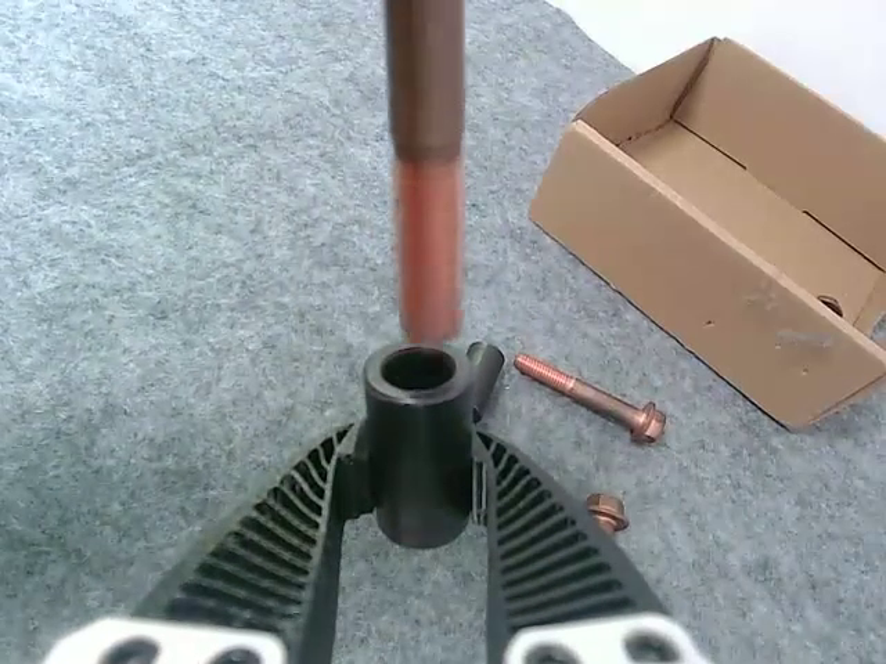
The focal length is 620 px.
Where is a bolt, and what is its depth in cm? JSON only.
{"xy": [604, 505], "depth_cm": 25.8}
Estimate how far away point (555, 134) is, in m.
0.420
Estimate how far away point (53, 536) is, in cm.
21.6
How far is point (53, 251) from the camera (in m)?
0.275
